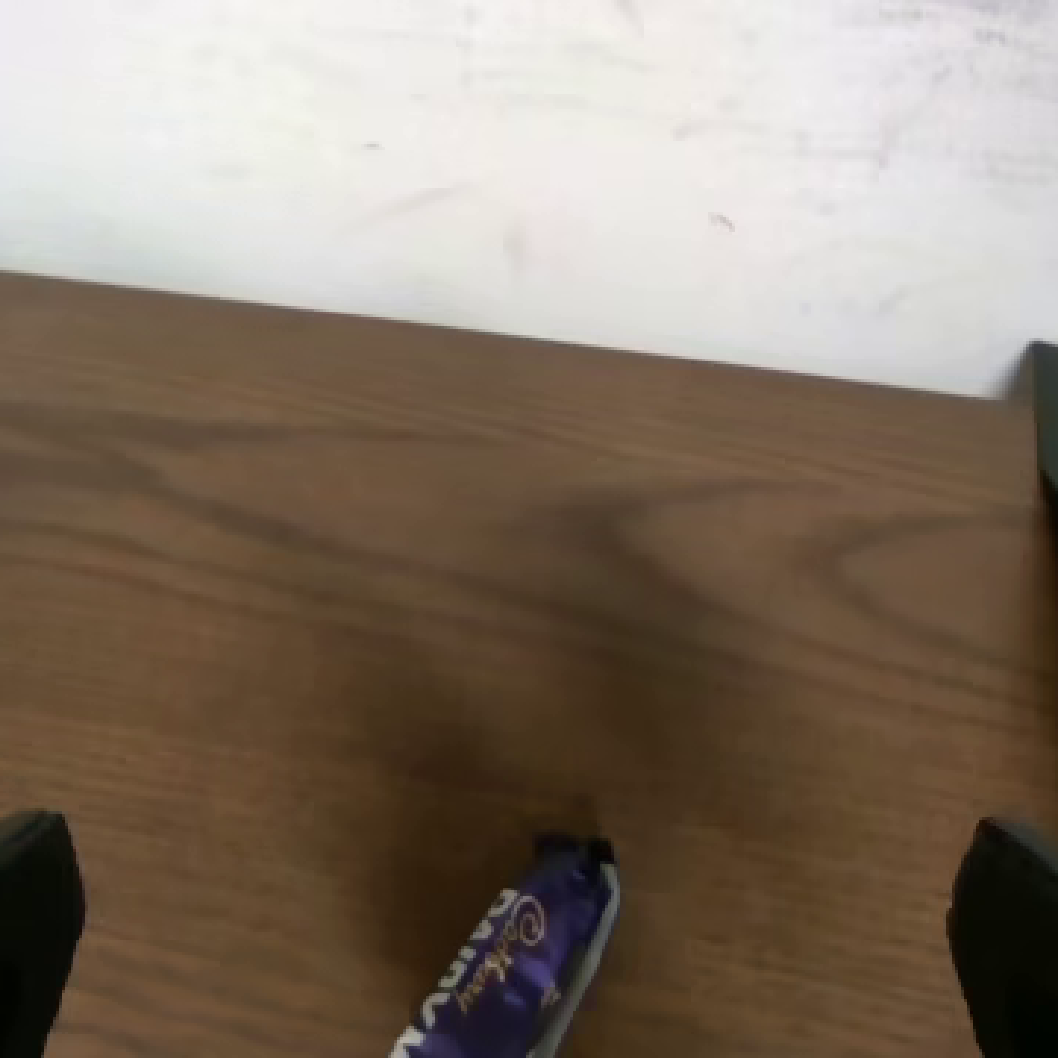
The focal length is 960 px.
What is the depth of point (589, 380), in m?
0.413
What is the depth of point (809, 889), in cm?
28.6
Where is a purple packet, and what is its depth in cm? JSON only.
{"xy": [512, 985], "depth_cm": 24.3}
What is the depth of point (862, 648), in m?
0.337
